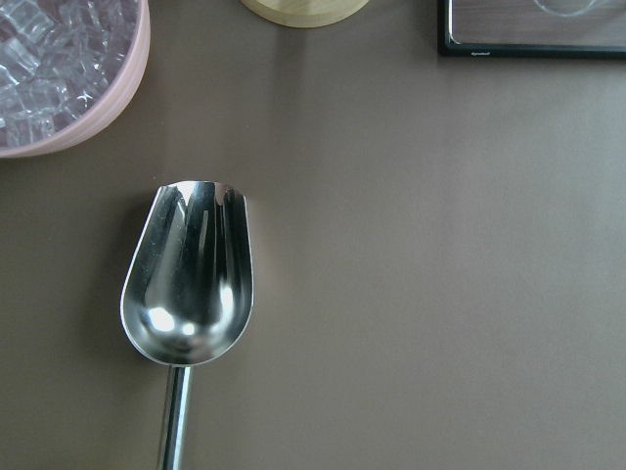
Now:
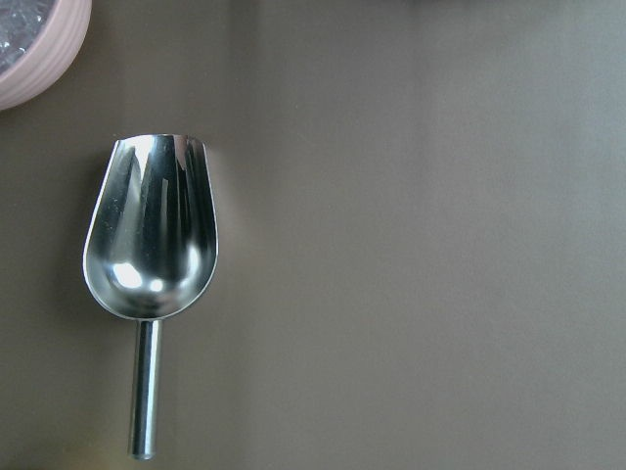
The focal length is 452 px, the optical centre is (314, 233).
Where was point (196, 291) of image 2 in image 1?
[228, 338]
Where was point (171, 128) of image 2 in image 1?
[210, 175]
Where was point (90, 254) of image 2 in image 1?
[127, 296]
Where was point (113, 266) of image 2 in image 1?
[148, 309]
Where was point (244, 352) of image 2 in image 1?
[265, 397]
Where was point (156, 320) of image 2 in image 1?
[188, 366]
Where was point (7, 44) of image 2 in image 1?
[64, 89]
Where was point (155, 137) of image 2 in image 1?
[196, 183]
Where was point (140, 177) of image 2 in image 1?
[179, 222]
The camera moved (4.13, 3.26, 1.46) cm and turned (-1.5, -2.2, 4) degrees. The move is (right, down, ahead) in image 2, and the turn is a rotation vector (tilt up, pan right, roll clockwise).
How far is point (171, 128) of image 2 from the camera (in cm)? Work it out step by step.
In image 1: (210, 175)
Lens distortion: small
With the camera's turn undone = (210, 175) rotated by (1.5, 2.2, -4) degrees = (224, 170)
Shift in x = 224 - 171 = 53 px
Pixels from centre = 224 - 314 = -90 px
Depth = (focal length * move right - pixels from centre * move ahead) / shift = (452 * 4.13 - (-90) * 1.46) / 53 = (1866.76 - (-131.4)) / 53 = 1998.16 / 53 = 37.7 cm
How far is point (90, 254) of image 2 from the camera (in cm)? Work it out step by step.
In image 1: (127, 296)
Lens distortion: small
With the camera's turn undone = (127, 296) rotated by (1.5, 2.2, -4) degrees = (152, 295)
Shift in x = 152 - 90 = 62 px
Pixels from centre = 152 - 314 = -162 px
Depth = (focal length * move right - pixels from centre * move ahead) / shift = (452 * 4.13 - (-162) * 1.46) / 62 = (1866.76 - (-236.52)) / 62 = 2103.28 / 62 = 33.9 cm
